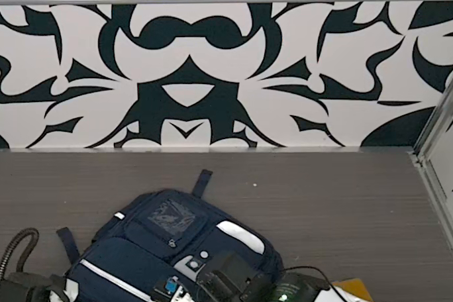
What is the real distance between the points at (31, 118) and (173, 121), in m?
0.344
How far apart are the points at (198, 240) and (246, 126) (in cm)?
38.8
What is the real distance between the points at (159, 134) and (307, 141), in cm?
37.5
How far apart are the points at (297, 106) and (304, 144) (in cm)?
12.1
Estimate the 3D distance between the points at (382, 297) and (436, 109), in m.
0.517
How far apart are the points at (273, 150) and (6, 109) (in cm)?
66.8
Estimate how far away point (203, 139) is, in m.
1.268
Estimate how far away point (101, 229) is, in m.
1.046
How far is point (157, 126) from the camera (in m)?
1.240
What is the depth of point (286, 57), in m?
1.104
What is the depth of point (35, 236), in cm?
68.4
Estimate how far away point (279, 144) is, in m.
1.298
